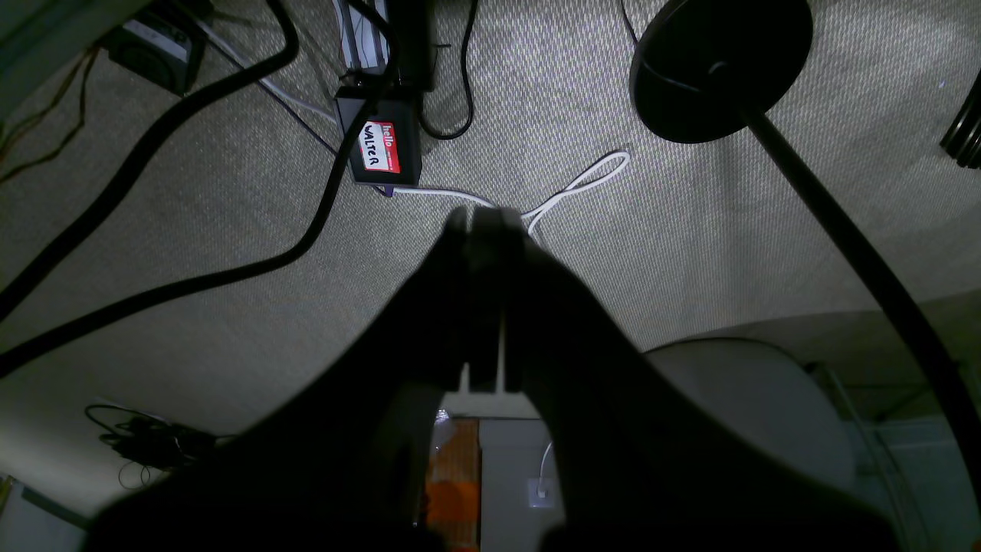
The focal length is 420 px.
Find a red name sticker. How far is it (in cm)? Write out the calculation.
Location: (381, 146)
Edge pixels: (375, 121), (382, 171)
Size in the image = sqrt((382 - 375)^2 + (171 - 121)^2) = 50 px
True size: about 6.5 cm
Depth = focal length * true size / size in the image = 420 * 6.5 / 50 = 54.6 cm
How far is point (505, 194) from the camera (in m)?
0.73
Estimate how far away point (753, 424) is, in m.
0.97
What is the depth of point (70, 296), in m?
0.94
